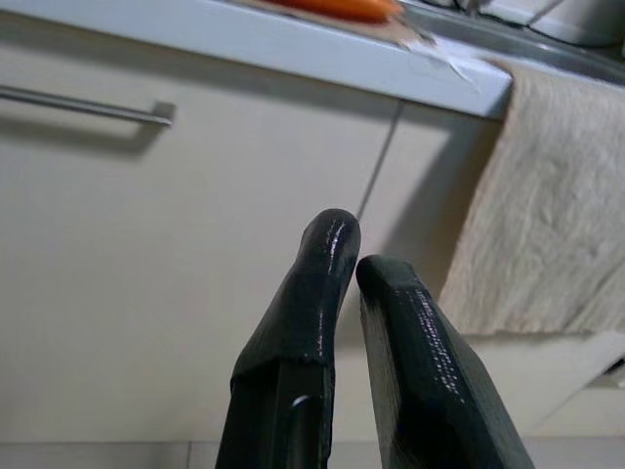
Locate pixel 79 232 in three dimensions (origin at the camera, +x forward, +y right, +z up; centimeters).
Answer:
(38.3, -22.8, 0.2)

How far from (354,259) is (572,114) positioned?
335 mm

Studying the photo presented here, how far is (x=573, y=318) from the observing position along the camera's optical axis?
500mm

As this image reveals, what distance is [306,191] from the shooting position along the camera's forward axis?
381mm

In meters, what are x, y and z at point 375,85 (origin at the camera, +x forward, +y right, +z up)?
(0.308, 0.049, 0.117)

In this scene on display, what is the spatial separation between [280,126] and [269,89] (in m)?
0.03

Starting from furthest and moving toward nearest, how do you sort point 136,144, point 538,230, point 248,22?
point 538,230 → point 136,144 → point 248,22

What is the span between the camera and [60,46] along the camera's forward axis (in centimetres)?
27.1

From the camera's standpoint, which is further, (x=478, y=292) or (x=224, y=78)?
(x=478, y=292)

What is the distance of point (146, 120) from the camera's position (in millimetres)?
299

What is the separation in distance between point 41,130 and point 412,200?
33.2 centimetres

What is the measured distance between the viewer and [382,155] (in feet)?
1.20

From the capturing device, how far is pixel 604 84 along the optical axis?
14.78 inches

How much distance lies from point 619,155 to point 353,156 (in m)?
0.25

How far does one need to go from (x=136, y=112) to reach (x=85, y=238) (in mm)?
163

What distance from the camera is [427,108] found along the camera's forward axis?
33.8 cm

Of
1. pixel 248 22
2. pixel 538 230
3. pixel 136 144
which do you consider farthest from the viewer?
pixel 538 230

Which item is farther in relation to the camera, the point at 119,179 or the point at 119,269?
the point at 119,269

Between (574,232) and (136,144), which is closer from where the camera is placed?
(136,144)

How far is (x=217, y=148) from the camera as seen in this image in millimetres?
340

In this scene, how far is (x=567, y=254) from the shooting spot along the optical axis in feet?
1.39

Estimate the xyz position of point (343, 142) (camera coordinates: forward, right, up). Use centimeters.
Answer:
(35.1, 2.7, 8.2)

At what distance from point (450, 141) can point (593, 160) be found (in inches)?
5.17
